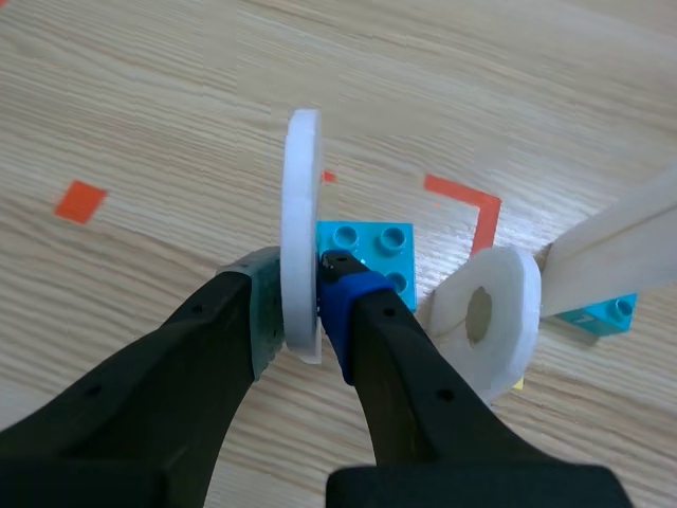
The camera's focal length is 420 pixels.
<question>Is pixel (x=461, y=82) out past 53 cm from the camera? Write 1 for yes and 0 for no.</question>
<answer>0</answer>
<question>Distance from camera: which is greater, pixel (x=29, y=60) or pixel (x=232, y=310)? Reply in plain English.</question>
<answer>That's pixel (x=29, y=60).</answer>
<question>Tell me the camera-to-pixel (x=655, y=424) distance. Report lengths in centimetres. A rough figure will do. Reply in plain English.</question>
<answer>Around 19 cm.</answer>
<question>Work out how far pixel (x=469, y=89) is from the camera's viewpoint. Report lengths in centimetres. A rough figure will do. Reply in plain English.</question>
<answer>Its depth is about 25 cm.</answer>
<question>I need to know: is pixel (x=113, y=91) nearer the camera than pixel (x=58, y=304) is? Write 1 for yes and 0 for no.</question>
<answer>0</answer>
